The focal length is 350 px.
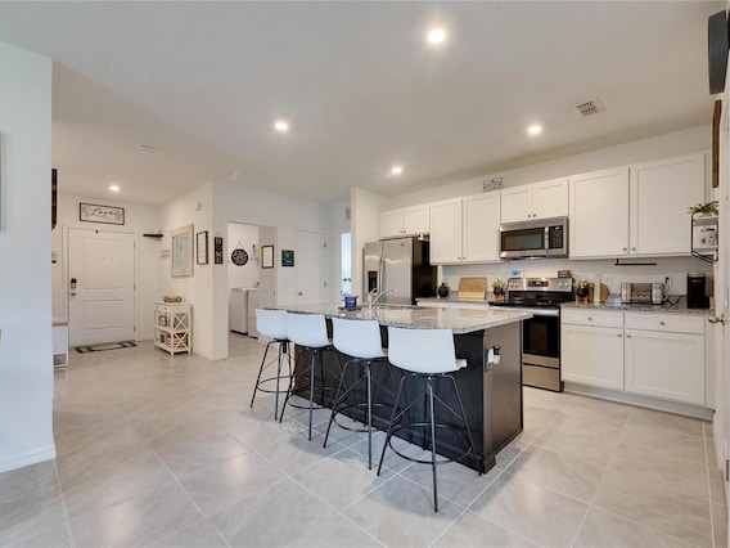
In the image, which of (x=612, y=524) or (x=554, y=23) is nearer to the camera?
(x=612, y=524)

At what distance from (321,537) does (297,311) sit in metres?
1.60

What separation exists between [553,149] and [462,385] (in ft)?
9.60

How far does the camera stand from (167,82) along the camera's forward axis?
2.59m

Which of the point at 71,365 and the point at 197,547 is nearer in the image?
the point at 197,547

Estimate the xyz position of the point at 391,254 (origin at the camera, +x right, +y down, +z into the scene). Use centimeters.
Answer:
(39, -28, 500)

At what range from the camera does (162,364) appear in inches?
188

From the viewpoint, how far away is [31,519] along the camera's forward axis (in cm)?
175

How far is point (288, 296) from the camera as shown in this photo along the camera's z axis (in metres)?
6.10

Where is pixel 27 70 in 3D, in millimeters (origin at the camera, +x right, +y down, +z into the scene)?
(-2086, -1263, 2278)

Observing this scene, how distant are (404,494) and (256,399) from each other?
6.44 ft

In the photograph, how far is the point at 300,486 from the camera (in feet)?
6.42

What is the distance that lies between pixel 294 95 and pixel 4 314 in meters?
2.33

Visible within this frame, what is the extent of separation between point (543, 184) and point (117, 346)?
6799 mm

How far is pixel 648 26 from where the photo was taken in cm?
189

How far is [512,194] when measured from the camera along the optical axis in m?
4.06

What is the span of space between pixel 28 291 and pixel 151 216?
505 centimetres

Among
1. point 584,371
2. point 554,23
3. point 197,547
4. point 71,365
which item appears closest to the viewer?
point 197,547

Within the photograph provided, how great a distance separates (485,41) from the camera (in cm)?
207

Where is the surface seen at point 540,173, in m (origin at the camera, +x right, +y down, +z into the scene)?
(2.12, -1.21, 4.13)

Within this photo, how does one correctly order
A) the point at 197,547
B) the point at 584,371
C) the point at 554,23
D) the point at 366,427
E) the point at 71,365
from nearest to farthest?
the point at 197,547 < the point at 554,23 < the point at 366,427 < the point at 584,371 < the point at 71,365

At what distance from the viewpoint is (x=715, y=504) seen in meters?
1.69

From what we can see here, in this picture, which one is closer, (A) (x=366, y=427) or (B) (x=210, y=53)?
(B) (x=210, y=53)
